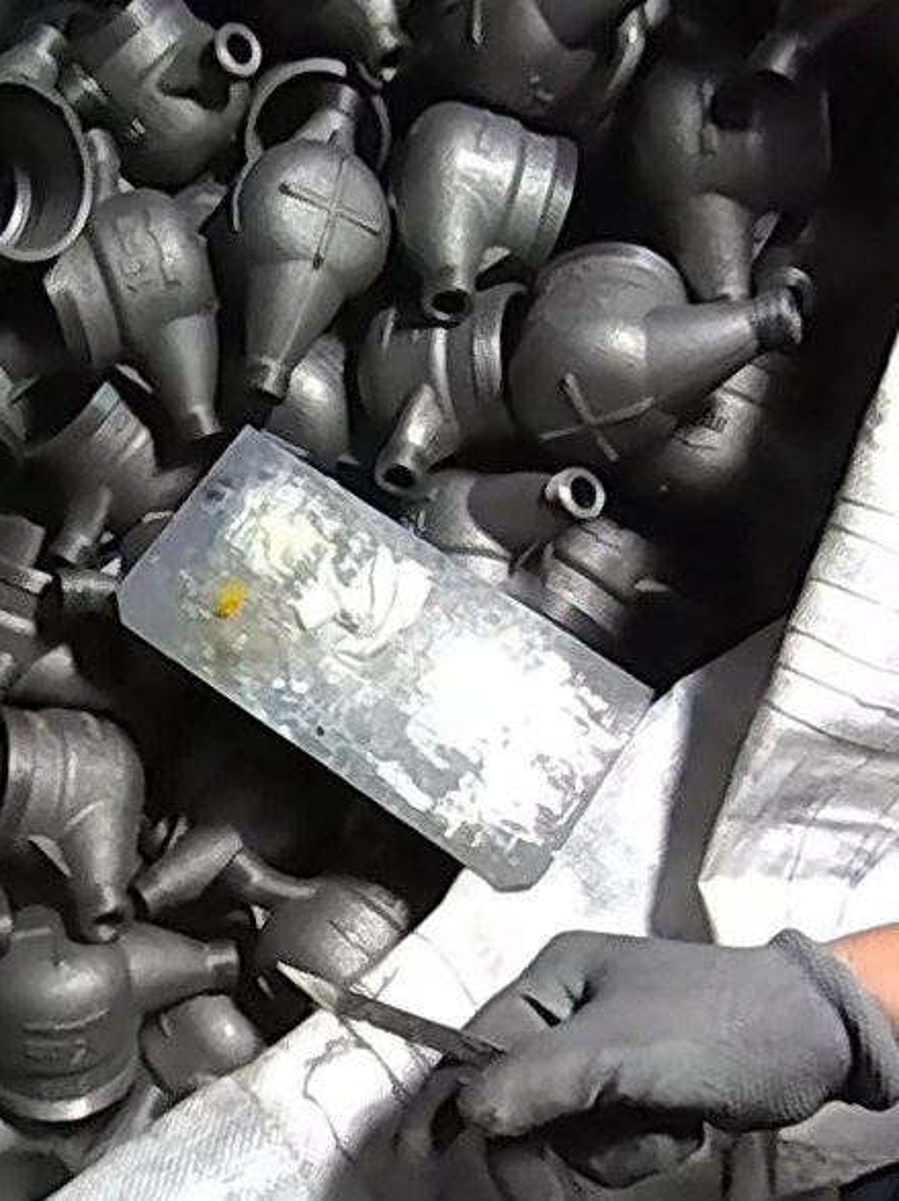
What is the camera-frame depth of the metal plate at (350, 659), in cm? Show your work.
Edge pixels: (172, 516), (588, 806)
Real size across the view ≈ 24.0 cm
Size in pixels = sqrt((588 - 172)^2 + (806 - 516)^2) = 507 px
Focal length ≈ 1200 px
Depth = focal length * real size / size in pixels = 1200 * 24.0 / 507 = 56.8 cm
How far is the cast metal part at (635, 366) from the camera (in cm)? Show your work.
Edge pixels: (511, 344), (798, 344)
Real size across the view ≈ 13.3 cm
Size in pixels = 798 - 511 = 287 px
Depth = focal length * real size / size in pixels = 1200 * 13.3 / 287 = 55.6 cm
